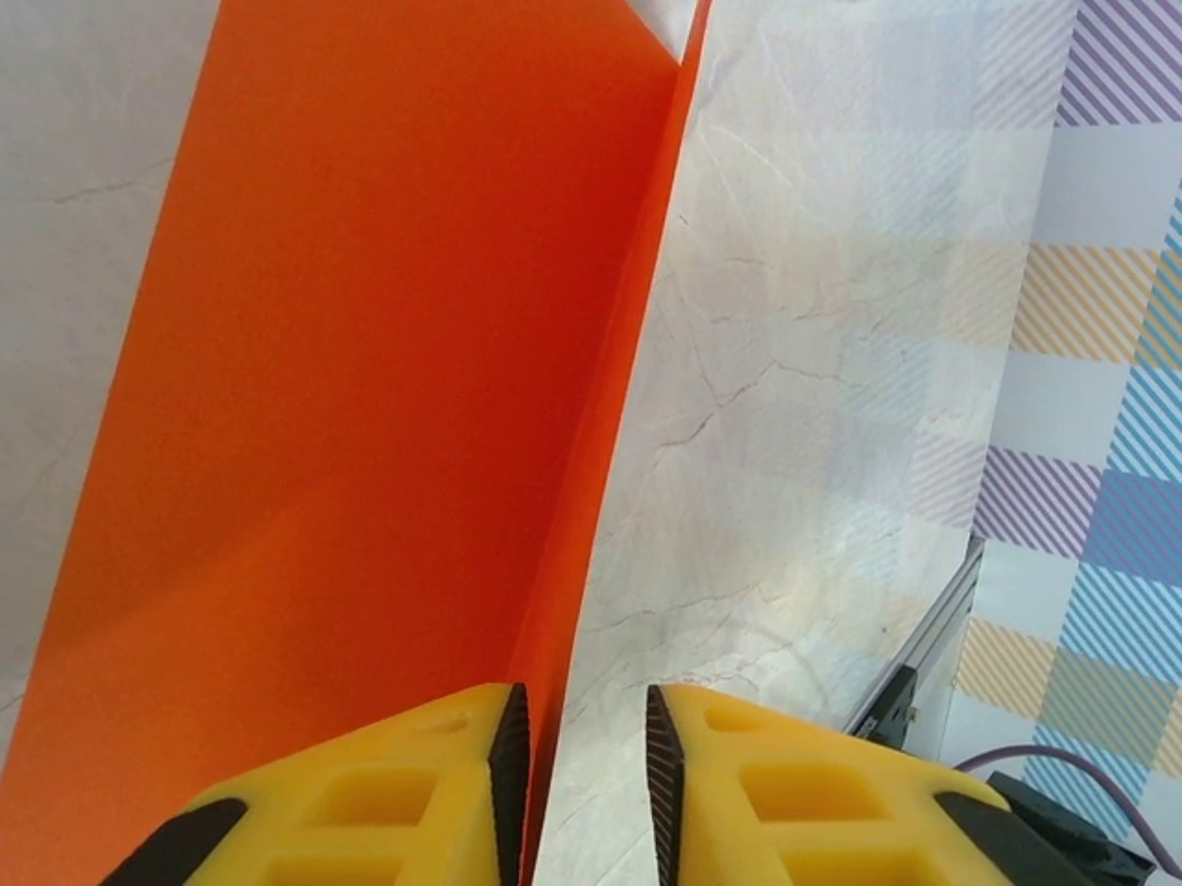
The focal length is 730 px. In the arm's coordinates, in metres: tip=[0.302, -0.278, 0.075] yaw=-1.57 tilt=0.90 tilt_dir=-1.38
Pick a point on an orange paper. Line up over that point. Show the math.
Orange paper: pixel (338, 508)
Where the gripper would land: (331, 586)
Offset right in the picture ~ 0.003 m
Offset up in the picture ~ 0.014 m
Picture right, in the arm's axes = (cos(yaw), sin(yaw)) = (cos(-1.57), sin(-1.57)) = (0.001, -1.000)
Picture up, in the arm's axes = (-sin(yaw), cos(yaw)) = (1.000, 0.001)
Move = offset right * picture right + offset up * picture up = 0.003 * (0.001, -1.000) + 0.014 * (1.000, 0.001) = (0.014, -0.003) m
New position = tip + move = (0.302, -0.278) + (0.014, -0.003) = (0.316, -0.281) m
Length of the move = sqrt(0.014**2 + (-0.003)**2) = 0.014 m
Already lined up (within 0.02 m)? 0.014 < 0.02, so yes
